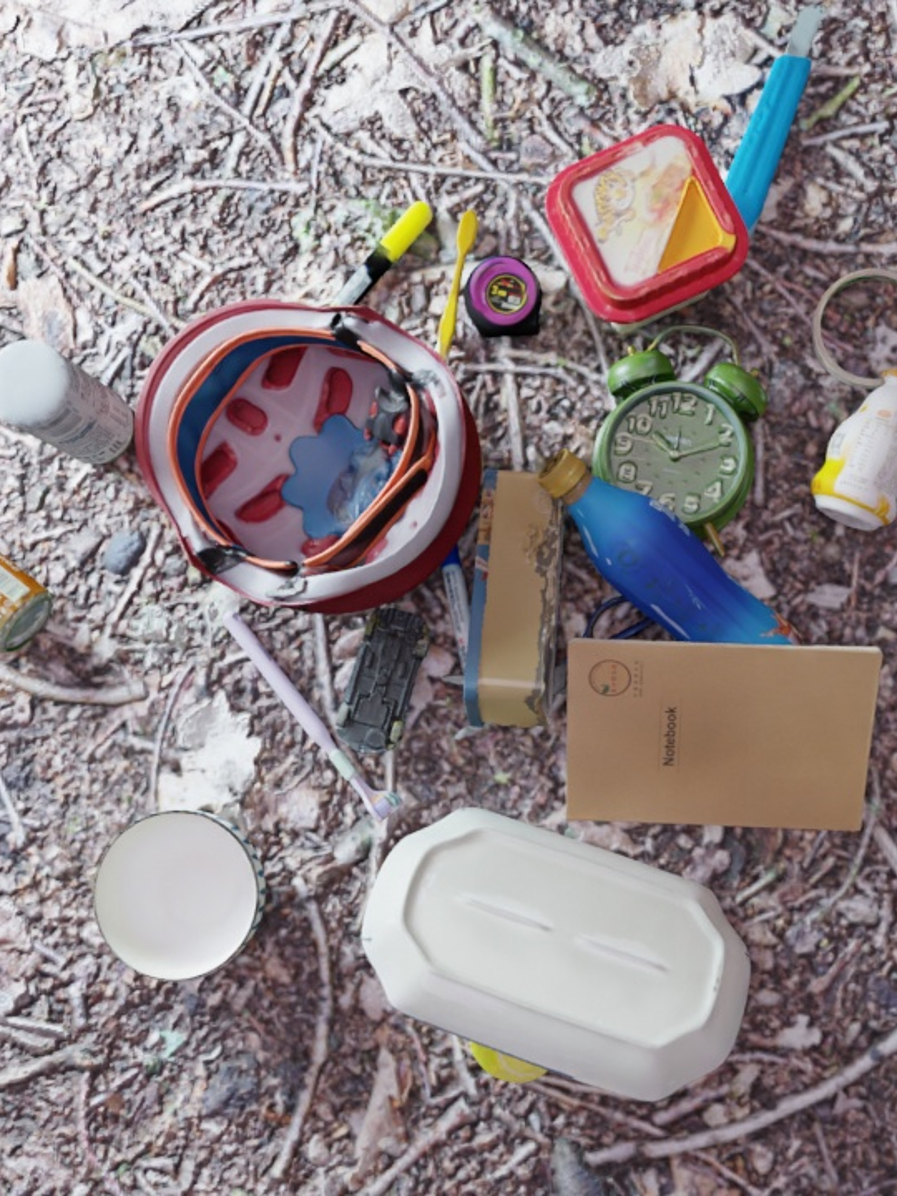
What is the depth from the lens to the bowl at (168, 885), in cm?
106.4
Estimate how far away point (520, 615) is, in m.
1.010
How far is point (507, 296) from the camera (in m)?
1.083
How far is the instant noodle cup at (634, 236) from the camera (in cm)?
105.5
